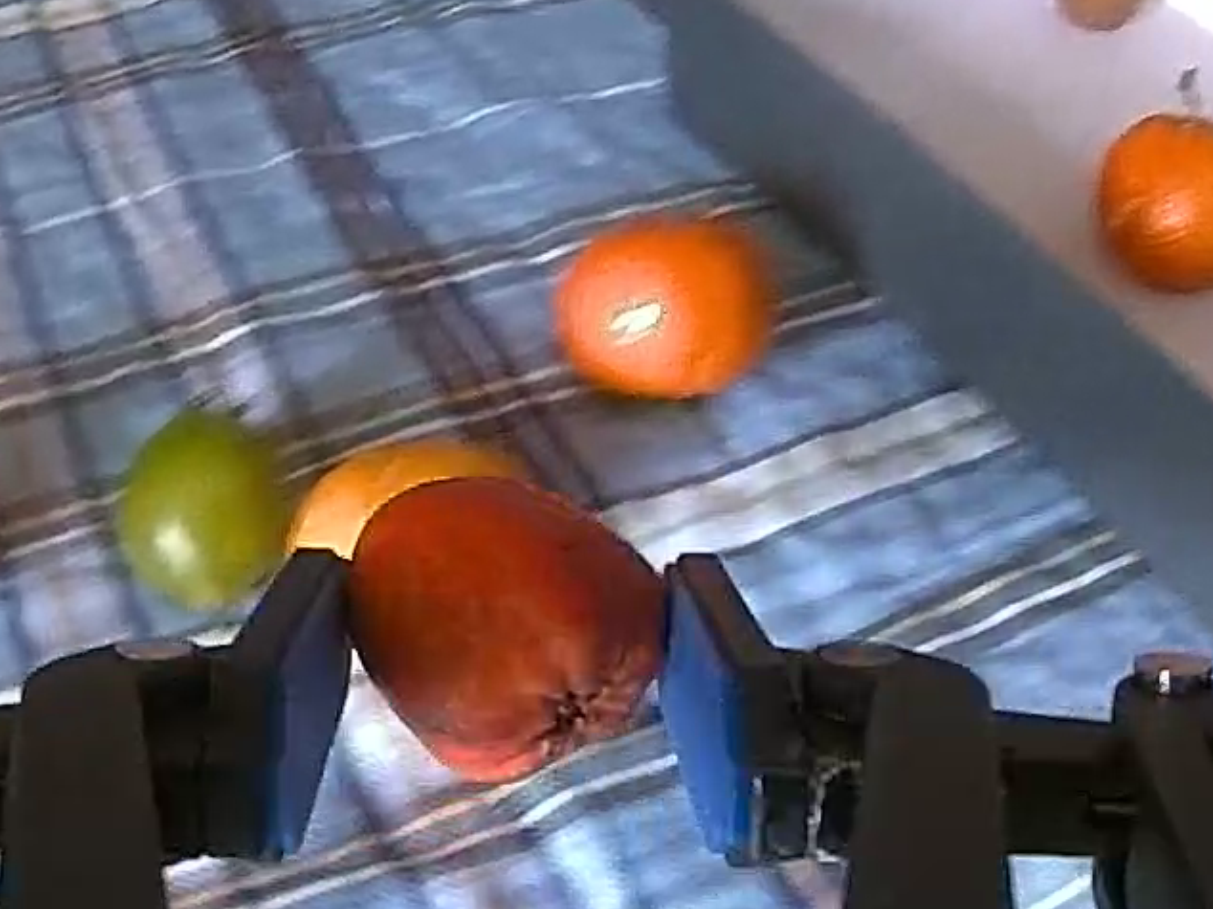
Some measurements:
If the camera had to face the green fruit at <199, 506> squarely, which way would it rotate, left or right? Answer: Left.
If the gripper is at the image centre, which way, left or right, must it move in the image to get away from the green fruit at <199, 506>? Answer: Right.
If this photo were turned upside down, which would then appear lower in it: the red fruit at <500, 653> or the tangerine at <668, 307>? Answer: The tangerine.
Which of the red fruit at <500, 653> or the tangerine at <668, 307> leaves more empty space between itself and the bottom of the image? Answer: The tangerine.
